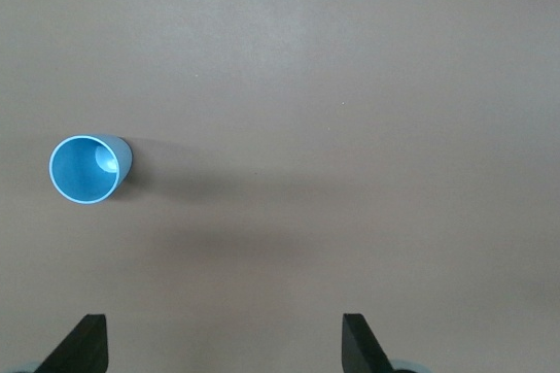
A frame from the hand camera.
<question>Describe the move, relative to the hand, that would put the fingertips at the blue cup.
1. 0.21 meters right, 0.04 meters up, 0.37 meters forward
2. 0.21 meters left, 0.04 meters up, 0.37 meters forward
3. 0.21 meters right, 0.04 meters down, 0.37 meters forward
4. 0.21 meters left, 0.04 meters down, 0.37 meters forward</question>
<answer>2</answer>
